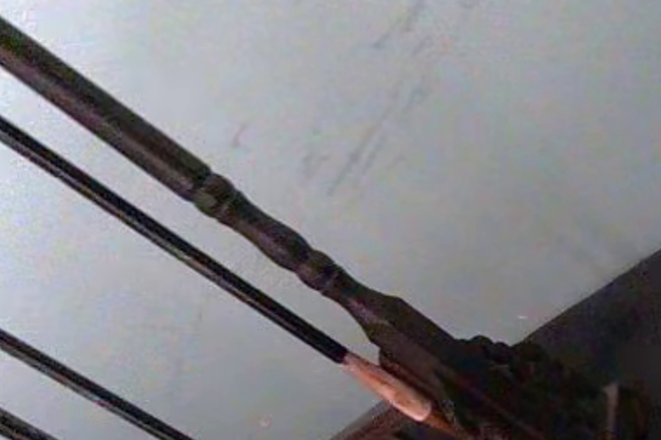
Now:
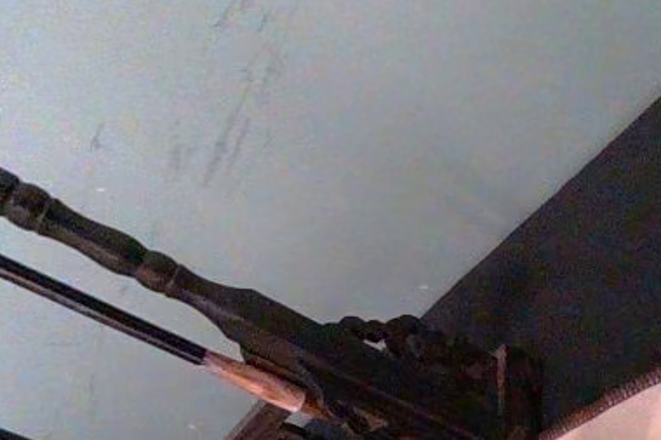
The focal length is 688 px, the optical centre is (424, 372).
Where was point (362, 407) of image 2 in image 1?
[486, 424]
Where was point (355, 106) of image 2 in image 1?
[491, 136]
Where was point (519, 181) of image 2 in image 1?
[637, 226]
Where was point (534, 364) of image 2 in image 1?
[644, 406]
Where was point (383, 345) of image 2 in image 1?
[508, 367]
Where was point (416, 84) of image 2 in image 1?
[554, 122]
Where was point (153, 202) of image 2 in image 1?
[277, 205]
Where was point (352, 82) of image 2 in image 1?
[492, 113]
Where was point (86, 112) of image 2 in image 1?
[233, 113]
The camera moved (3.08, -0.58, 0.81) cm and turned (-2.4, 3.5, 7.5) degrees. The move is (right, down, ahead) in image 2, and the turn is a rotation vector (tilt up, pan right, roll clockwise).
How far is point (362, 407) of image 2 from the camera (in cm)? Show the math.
Same point in image 1: (486, 424)
Lens distortion: small
Corrected for the turn = (486, 424) rotated by (2.4, -3.5, -7.5) degrees = (448, 389)
Shift in x = 448 − 362 = 86 px
Pixels from centre = 448 − 424 = 24 px
Depth = (focal length × move right − pixels from centre × move ahead) ÷ shift = (688 × 3.08 − 24 × 0.81) ÷ 86 = (2119.04 − 19.44) ÷ 86 = 2099.6 ÷ 86 = 24.4 cm
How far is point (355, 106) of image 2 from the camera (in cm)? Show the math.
Same point in image 1: (491, 136)
Lens distortion: small
Corrected for the turn = (491, 136) rotated by (2.4, -3.5, -7.5) degrees = (416, 100)
Shift in x = 416 − 355 = 61 px
Pixels from centre = 416 − 424 = -8 px
Depth = (focal length × move right − pixels from centre × move ahead) ÷ shift = (688 × 3.08 − (-8) × 0.81) ÷ 61 = (2119.04 − (-6.48)) ÷ 61 = 2125.52 ÷ 61 = 34.8 cm
